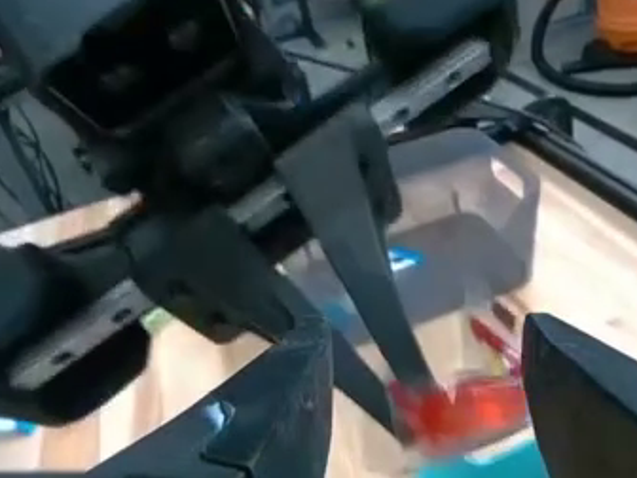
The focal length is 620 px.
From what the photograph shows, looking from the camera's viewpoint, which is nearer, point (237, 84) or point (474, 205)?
point (237, 84)

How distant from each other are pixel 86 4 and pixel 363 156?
2.87 inches

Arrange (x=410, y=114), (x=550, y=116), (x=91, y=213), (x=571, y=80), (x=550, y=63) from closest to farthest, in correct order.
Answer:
(x=410, y=114) → (x=550, y=116) → (x=91, y=213) → (x=571, y=80) → (x=550, y=63)

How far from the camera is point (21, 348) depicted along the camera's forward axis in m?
0.169

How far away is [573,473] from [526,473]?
0.235 metres

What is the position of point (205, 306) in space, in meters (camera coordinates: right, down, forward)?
(-0.030, 0.018, 0.174)

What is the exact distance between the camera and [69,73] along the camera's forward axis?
136mm

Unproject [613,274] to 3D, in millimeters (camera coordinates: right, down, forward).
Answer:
(223, 26, 447)

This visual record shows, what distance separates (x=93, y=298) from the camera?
18.1cm

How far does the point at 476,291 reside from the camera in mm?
454

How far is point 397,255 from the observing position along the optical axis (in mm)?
523

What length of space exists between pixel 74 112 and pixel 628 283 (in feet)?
1.338

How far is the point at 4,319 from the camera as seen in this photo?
157mm

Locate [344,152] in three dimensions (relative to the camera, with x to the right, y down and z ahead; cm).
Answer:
(0.7, -2.2, 15.8)

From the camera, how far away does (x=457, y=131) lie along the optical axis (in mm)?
535

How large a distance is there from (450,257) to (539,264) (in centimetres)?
9.4

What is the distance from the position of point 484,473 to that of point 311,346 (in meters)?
0.234

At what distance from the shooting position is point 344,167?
158 mm

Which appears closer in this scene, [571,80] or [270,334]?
[270,334]

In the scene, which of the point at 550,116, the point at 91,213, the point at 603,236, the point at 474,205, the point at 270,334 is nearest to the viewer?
the point at 270,334

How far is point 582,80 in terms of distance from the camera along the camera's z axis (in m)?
2.700

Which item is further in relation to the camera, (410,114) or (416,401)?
(410,114)

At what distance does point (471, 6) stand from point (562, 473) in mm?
121
